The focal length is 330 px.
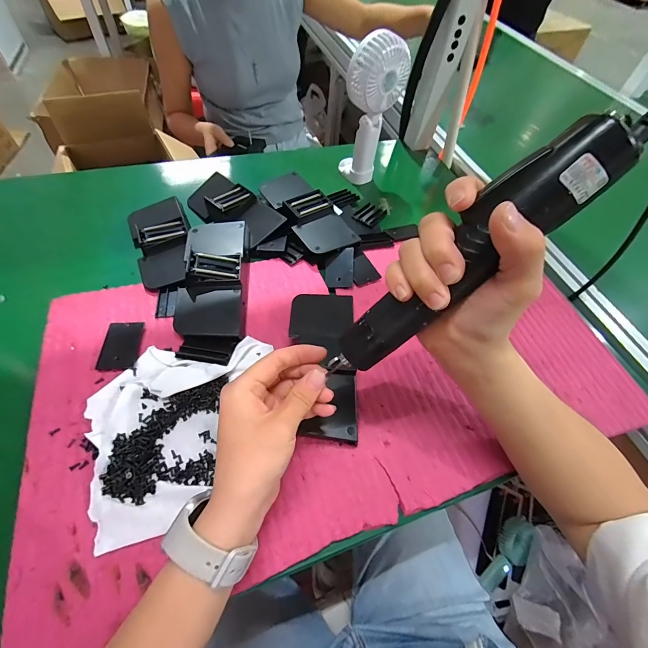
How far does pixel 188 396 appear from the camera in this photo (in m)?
0.318

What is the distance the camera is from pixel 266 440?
0.225 m

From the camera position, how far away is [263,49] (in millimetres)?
733

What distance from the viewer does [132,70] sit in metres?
1.571

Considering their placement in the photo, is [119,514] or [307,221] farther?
[307,221]

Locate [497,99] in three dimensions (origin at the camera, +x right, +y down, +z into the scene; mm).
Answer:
(687, -888, 1308)

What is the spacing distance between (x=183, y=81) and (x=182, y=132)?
0.105 meters

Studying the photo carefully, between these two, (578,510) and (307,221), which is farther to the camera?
(307,221)

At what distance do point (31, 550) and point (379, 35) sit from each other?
627mm

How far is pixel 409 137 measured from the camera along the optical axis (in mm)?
642

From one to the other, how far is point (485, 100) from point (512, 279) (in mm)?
1574

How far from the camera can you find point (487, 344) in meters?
0.216

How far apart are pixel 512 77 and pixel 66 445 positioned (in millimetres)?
1628

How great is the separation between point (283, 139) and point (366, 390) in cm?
80.9

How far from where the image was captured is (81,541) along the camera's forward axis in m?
0.256

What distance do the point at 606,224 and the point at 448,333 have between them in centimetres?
115.1

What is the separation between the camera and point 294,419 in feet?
0.789

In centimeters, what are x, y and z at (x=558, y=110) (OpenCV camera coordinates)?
(80.2, -73.0, 112.8)

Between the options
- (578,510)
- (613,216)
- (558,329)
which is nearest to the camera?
(578,510)

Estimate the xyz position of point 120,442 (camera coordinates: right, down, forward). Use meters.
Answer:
(-0.180, 0.104, 0.292)

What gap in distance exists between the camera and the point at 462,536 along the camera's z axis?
0.864m

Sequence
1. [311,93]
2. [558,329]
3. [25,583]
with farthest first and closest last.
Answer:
1. [311,93]
2. [558,329]
3. [25,583]

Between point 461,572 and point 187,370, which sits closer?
point 187,370
